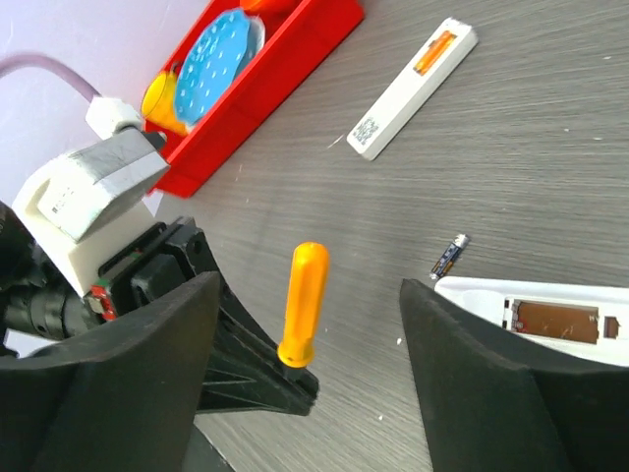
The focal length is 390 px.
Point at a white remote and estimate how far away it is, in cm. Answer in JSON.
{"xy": [550, 315], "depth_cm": 23.6}
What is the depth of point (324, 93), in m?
0.488
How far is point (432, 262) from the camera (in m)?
0.318
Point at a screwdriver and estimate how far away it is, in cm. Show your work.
Location: (303, 304)
Edge pixels: (286, 302), (320, 308)
Apparent size = √((320 - 286)² + (308 - 302)²) = 35 px
True size ≈ 1.6 cm
Depth = focal length · true size / apparent size = 390 · 1.6 / 35 = 17.8 cm
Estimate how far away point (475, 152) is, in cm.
32.2
